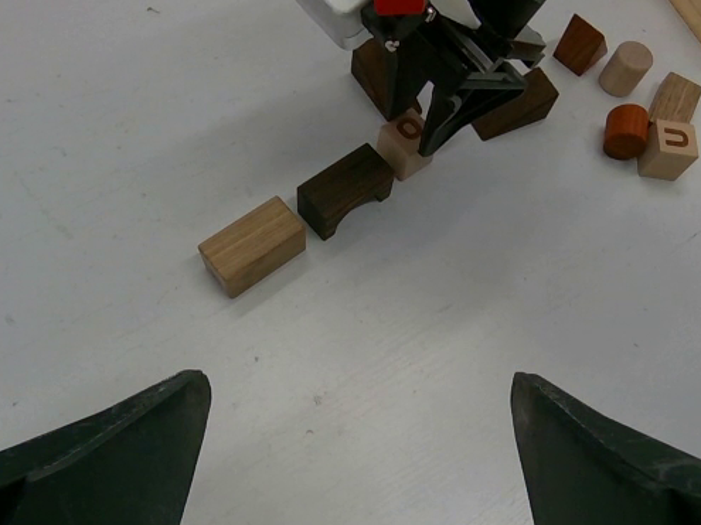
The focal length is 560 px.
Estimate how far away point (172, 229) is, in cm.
36.5
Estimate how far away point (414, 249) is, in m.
0.38
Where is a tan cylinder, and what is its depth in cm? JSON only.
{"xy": [629, 65], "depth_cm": 42.3}
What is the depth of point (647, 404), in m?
0.36
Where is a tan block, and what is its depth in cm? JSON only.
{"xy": [673, 150], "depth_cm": 39.8}
